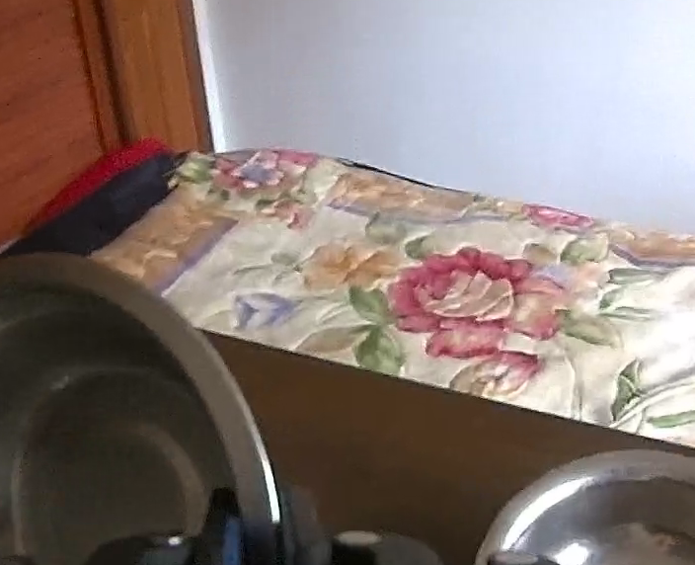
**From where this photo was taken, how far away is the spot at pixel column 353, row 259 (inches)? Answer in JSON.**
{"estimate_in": 43.4}

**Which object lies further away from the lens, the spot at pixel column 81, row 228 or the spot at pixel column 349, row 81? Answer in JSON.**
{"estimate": "spot at pixel column 349, row 81"}

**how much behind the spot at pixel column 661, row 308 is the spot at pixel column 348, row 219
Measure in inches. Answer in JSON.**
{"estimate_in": 9.8}

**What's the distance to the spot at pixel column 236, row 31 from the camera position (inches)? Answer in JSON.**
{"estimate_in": 82.9}

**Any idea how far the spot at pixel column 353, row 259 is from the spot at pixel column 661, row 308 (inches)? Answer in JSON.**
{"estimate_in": 18.2}

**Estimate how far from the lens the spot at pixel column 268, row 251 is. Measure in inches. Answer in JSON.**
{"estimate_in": 44.1}

